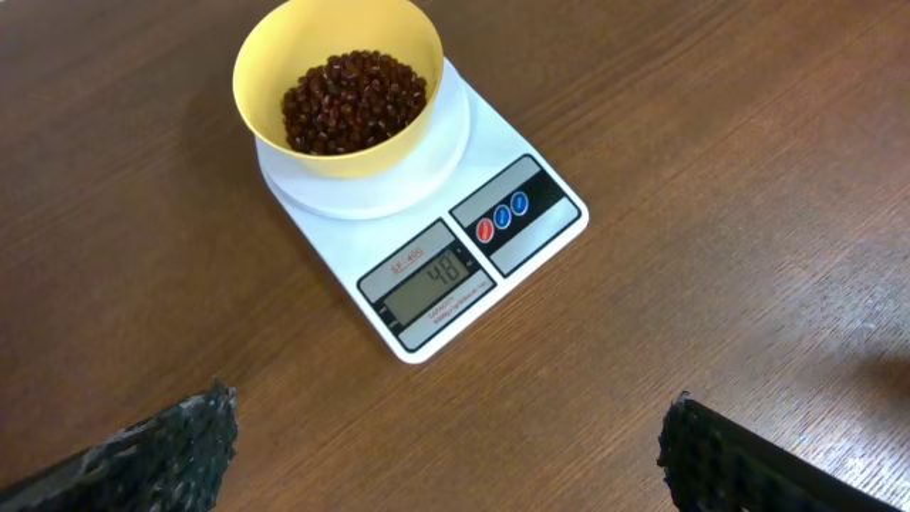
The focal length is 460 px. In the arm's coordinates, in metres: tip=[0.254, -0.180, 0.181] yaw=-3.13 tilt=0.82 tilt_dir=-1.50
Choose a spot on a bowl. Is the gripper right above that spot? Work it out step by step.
Bowl: at (258, 71)
Spot straight below the gripper: (474, 427)
Offset right in the picture ≈ -0.126 m
Offset up in the picture ≈ 0.195 m
Picture right, in the arm's axes = (cos(yaw), sin(yaw)) = (cos(-3.13), sin(-3.13)) = (-1.000, -0.012)
Picture up, in the arm's axes = (-sin(yaw), cos(yaw)) = (0.012, -1.000)
Move = offset right * picture right + offset up * picture up = -0.126 * (-1.000, -0.012) + 0.195 * (0.012, -1.000) = (0.128, -0.193) m
Goal = tip + move = (0.254, -0.180) + (0.128, -0.193) = (0.382, -0.373) m
Distance to move = sqrt(0.128^2 + (-0.193)^2) = 0.232 m
Lined up (within 0.02 m)? 0.232 >= 0.02, so no
